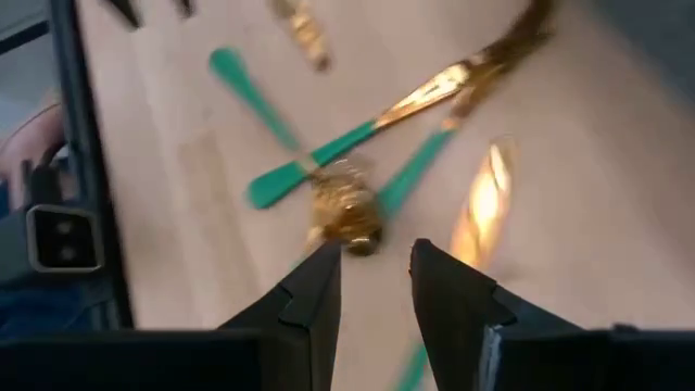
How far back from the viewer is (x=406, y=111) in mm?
242

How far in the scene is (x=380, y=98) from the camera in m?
0.249

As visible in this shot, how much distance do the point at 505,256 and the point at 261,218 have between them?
160mm

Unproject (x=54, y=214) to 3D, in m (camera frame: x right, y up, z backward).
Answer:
(-0.187, -0.014, -0.224)

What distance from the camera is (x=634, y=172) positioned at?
0.695ft

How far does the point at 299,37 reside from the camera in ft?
0.890

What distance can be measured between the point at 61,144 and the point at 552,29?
0.380 m

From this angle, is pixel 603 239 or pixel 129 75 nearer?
pixel 603 239

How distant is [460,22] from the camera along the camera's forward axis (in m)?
0.251

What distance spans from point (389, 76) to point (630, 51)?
15.5cm

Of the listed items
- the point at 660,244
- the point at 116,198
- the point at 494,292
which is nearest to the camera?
the point at 494,292

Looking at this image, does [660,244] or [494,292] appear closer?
[494,292]

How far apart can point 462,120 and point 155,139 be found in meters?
0.230

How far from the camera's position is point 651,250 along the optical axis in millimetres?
202

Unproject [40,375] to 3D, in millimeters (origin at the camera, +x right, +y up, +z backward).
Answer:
(-31, -18, -35)

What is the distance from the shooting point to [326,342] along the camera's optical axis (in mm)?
70

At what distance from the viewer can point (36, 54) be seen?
1.554 meters

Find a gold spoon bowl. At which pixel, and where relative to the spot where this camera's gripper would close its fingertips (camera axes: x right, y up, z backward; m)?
(346, 217), offset (-0.010, 0.002, -0.122)
